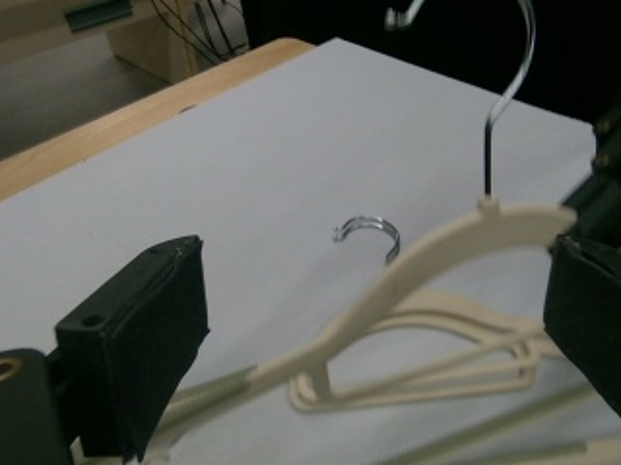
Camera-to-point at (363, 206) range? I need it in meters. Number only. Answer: 0.37
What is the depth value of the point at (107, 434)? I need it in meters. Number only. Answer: 0.07
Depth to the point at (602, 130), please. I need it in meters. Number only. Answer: 0.19
